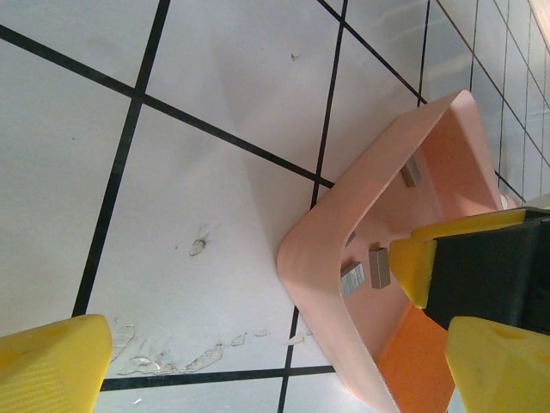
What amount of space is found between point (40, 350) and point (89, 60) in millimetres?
91

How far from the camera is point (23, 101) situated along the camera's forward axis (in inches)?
3.98

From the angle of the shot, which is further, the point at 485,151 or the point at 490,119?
the point at 490,119

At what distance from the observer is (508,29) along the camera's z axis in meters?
0.43

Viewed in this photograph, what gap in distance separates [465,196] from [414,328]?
11.1 cm

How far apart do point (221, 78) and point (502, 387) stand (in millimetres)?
140

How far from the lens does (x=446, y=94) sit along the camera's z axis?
302mm

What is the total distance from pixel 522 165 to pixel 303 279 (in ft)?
1.51

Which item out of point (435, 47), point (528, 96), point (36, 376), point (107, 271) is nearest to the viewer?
point (36, 376)

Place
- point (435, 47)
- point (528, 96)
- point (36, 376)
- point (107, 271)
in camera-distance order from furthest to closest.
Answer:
point (528, 96), point (435, 47), point (107, 271), point (36, 376)

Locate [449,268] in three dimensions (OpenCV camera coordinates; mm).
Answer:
(79, 27, 151)

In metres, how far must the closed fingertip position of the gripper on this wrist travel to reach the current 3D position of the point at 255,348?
0.07

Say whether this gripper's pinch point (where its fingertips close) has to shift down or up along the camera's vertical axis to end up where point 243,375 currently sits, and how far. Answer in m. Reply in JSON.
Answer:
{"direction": "down", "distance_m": 0.040}

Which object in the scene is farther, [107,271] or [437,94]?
[437,94]

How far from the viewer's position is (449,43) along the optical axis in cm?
30.9

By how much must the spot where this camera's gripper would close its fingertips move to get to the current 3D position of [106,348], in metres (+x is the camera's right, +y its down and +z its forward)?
(-0.048, 0.005, 0.001)

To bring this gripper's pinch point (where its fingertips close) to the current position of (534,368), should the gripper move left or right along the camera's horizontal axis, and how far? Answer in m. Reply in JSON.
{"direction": "right", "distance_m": 0.048}

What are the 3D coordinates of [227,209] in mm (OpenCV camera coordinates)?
(-20, 0, 147)

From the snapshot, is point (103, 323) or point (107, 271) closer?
point (103, 323)

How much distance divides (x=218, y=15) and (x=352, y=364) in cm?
16.8

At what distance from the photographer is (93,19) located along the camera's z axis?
11.4cm

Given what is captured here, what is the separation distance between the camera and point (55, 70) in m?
0.11

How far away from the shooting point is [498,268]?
0.451ft

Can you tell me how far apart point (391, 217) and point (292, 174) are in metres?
0.09

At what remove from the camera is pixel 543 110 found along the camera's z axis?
548 mm

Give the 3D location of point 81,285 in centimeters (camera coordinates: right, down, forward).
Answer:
(-6.3, 2.5, 11.0)

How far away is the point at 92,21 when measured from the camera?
0.374 ft
